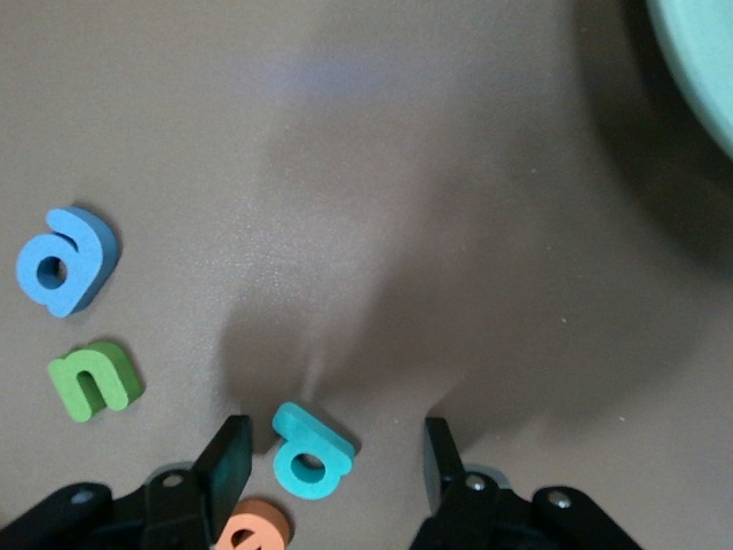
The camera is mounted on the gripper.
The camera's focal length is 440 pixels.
[request] What's the camera's distance to the orange letter seen at <254, 529>?
[reply] About 6.2 inches
[request] depth from camera for the point at <620, 32>
[reply] About 4.9 inches
[request] Say the depth of the point at <257, 152>.
[reply] About 5.5 inches
[request] What's the camera depth reading for the point at <360, 348>?
[reply] About 5.9 inches
[request] I'm trying to figure out if the point at <139, 517> or the point at <75, 173> is closer to the camera. Which?
[reply] The point at <139, 517>
